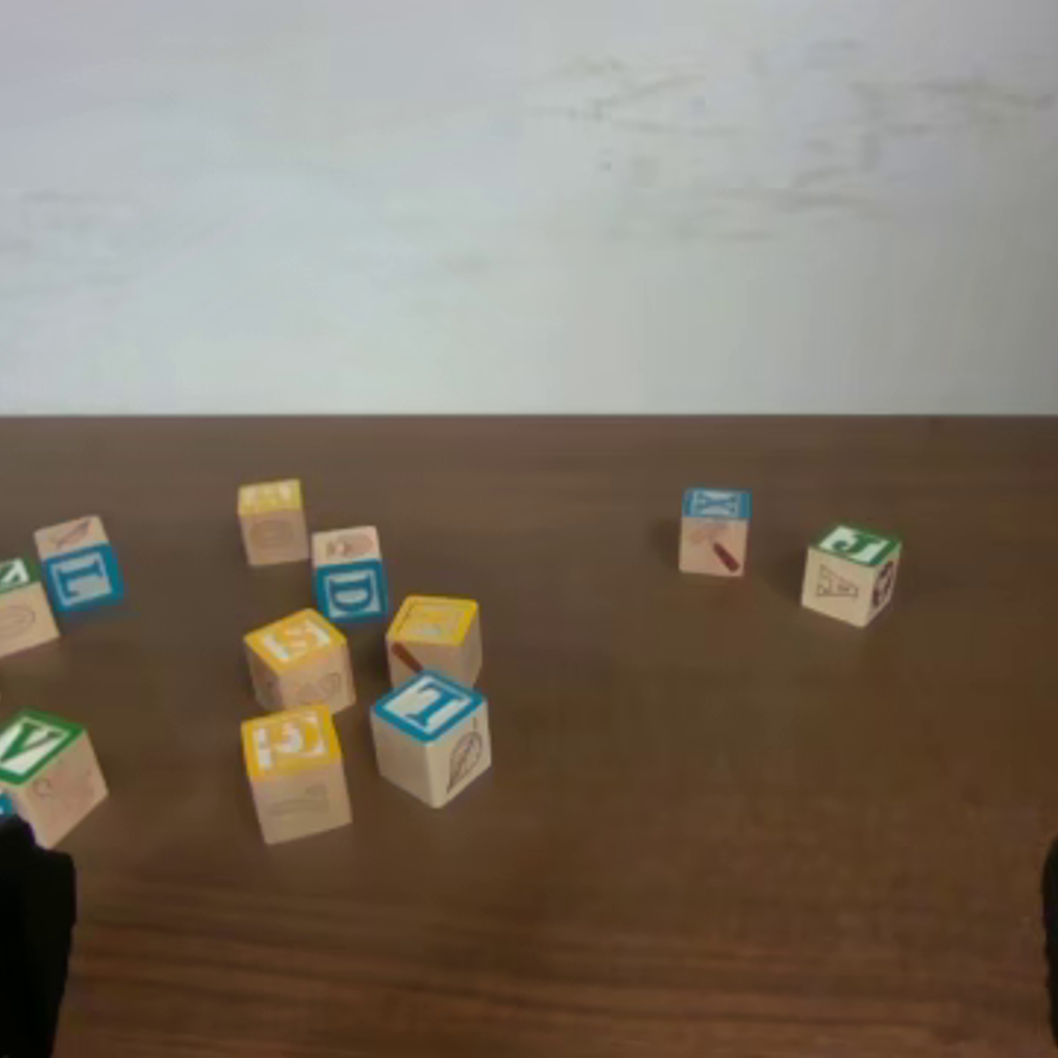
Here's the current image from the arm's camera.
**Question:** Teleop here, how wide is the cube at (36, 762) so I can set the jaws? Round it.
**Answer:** 4 cm

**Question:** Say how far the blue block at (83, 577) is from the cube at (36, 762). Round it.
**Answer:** 15 cm

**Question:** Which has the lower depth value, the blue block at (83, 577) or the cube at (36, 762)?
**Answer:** the cube

